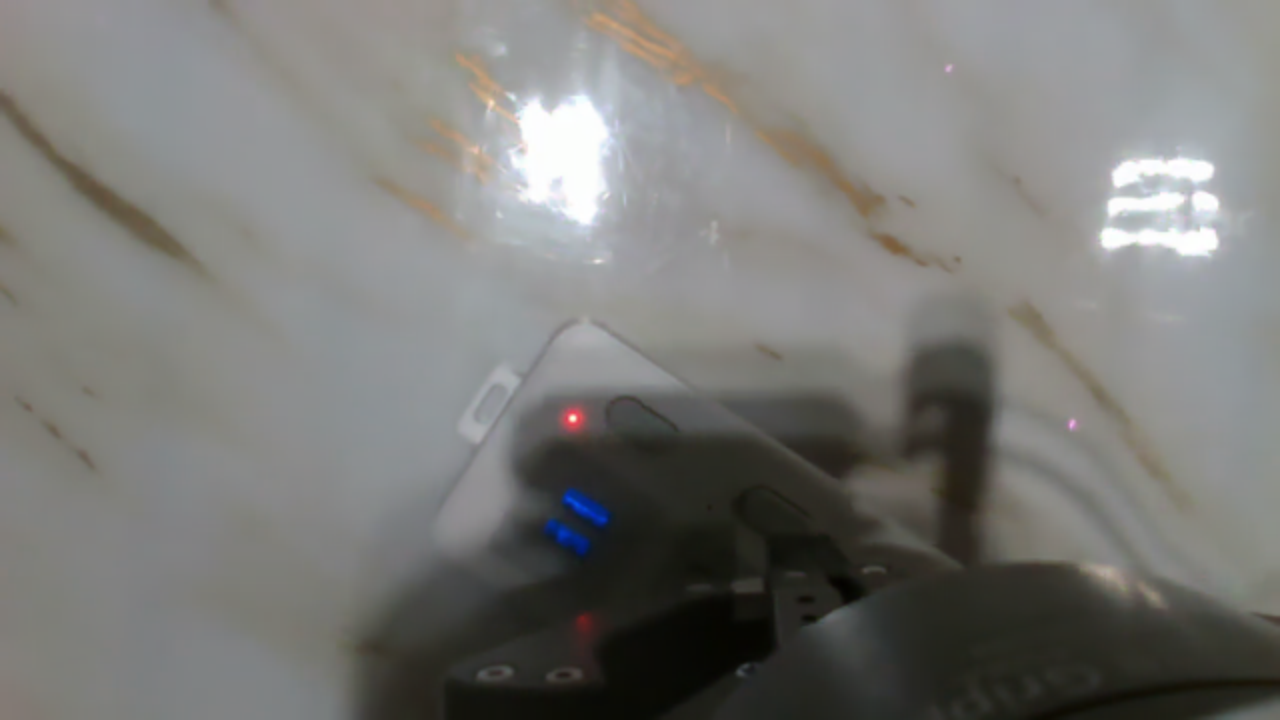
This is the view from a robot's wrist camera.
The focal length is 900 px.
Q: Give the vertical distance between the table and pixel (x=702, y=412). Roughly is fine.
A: 0.03 metres
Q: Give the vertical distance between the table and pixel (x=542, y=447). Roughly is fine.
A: 0.03 metres
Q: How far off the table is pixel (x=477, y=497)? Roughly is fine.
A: 0.03 metres
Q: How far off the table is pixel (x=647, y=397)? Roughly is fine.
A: 0.03 metres
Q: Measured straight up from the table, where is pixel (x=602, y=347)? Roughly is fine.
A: 0.03 metres
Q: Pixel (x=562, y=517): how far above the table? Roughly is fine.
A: 0.03 metres
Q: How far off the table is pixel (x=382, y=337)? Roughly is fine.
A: 0.00 metres
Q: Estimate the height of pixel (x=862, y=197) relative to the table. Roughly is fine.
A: 0.00 metres
